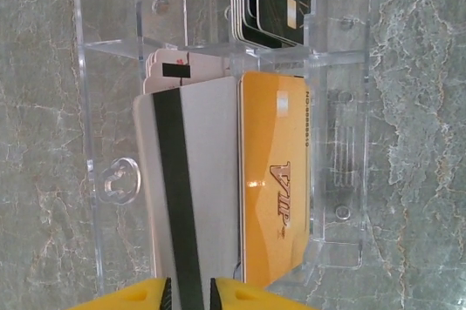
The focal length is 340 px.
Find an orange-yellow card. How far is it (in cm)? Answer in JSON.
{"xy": [275, 100], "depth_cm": 13.2}
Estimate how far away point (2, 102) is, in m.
0.252
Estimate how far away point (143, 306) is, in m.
0.073
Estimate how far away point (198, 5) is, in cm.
19.4
